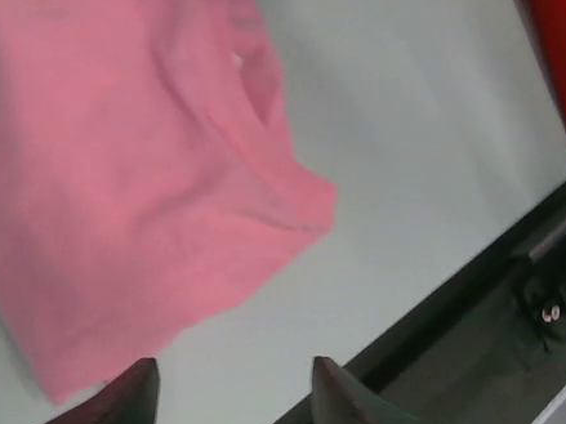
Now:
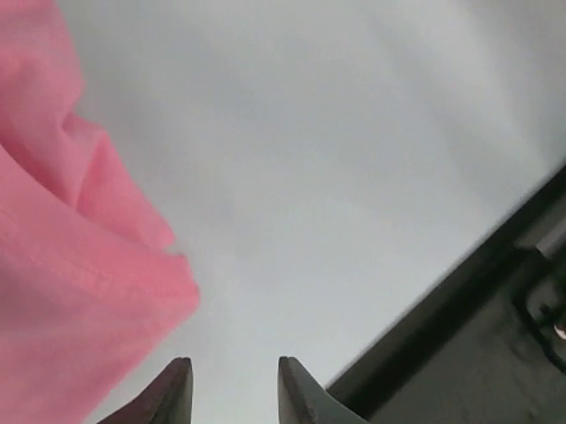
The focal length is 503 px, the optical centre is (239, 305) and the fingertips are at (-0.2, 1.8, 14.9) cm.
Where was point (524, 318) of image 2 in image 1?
[520, 303]
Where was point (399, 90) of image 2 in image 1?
[445, 127]
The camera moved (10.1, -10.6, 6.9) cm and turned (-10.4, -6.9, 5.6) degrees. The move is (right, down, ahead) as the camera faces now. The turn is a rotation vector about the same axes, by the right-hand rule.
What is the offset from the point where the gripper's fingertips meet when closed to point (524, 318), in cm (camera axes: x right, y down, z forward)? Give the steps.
Match in image 1: (520, 303)
Lens distortion: small
Corrected for the turn = (520, 303) rotated by (10.4, 6.9, -5.6) degrees = (607, 173)
Disparity in y = 173 - 318 = -145 px
Pixels from centre = 173 - 305 = -132 px
Depth = (focal length * move down - pixels from centre * move ahead) / disparity = (503 * (-10.6) - (-132) * 6.9) / (-145) = (-5331.8 - (-910.8)) / (-145) = -4421 / (-145) = 30.5 cm
Right of the camera: about 17.5 cm
Down from the camera: about 0.8 cm
From the fingertips = (right, down, depth) - fingertips = (17.5, 0.8, 30.5) - (-0.2, 1.8, 14.9) = (17.7, -1.0, 15.6) cm
Would the fingertips close on that exact spot? no
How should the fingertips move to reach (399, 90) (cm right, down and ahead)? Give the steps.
Match in image 1: (445, 127)
Lens distortion: small
Corrected for the turn = (445, 127) rotated by (10.4, 6.9, -5.6) degrees = (517, -26)
Disparity in x = 517 - 399 = 118 px
Pixels from centre = 517 - 239 = 278 px
Depth = (focal length * move right - pixels from centre * move ahead) / disparity = (503 * 10.1 - 278 * 6.9) / 118 = (5080.3 - 1918.2) / 118 = 3162.1 / 118 = 26.8 cm
Right of the camera = (x - centre x) * depth / focal length = (399 - 239) * 26.8 / 503 = 8.5 cm
Down from the camera = (y - centre y) * depth / focal length = (90 - 305) * 26.8 / 503 = -11.5 cm
From the fingertips = (right, down, depth) - fingertips = (8.5, -11.5, 26.8) - (-0.2, 1.8, 14.9) = (8.7, -13.3, 11.9) cm
Would the fingertips close on that exact spot? no
